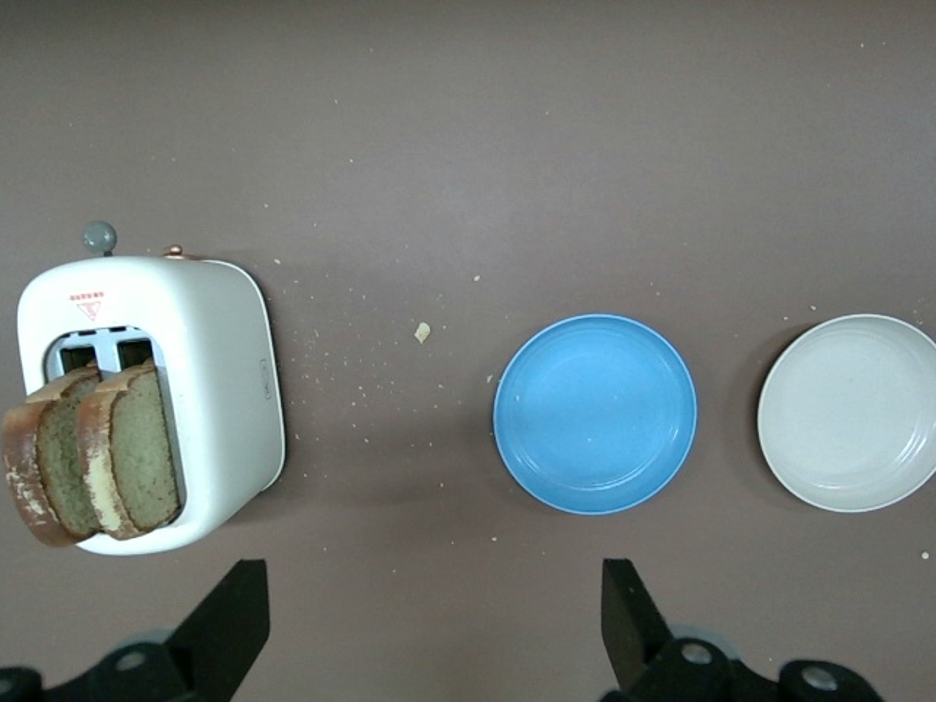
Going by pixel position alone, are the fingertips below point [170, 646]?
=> No.
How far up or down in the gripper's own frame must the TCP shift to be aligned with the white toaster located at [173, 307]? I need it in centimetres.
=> Go 7.6 centimetres up.
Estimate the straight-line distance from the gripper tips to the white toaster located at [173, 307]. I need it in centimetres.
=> I estimate 32.7 centimetres.
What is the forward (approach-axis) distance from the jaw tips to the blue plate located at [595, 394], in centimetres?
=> 39.9 centimetres in the pointing direction.
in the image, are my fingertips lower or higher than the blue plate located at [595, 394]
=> In the image, the fingertips appear lower than the blue plate located at [595, 394].
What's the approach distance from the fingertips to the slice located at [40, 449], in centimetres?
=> 17.7 centimetres from the fingertips.
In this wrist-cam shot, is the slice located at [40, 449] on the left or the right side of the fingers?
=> Left, I think.
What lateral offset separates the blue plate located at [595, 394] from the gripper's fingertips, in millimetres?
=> Approximately 132 millimetres to the right.
